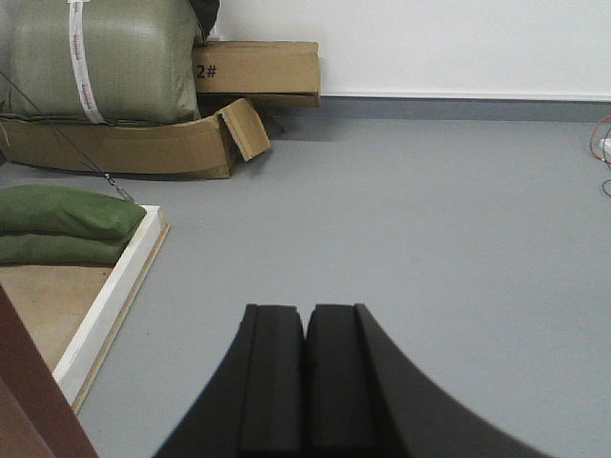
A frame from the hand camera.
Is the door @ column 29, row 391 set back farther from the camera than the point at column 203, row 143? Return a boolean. False
